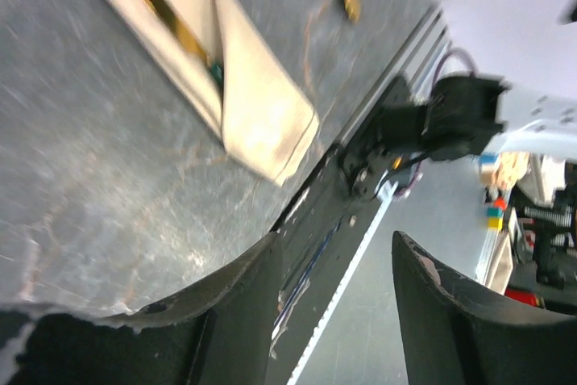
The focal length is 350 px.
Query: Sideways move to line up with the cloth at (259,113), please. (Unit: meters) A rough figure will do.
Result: From here, 0.06 m to the left.
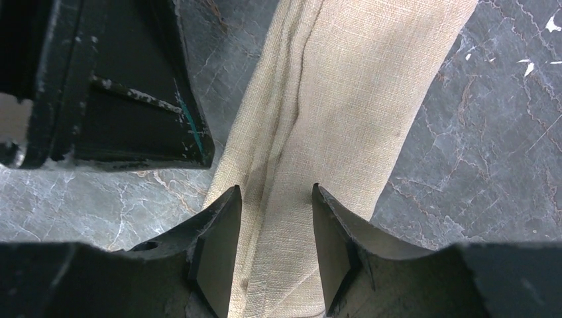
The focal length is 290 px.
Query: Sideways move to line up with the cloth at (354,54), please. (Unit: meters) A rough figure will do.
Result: From here, 0.04 m to the right.
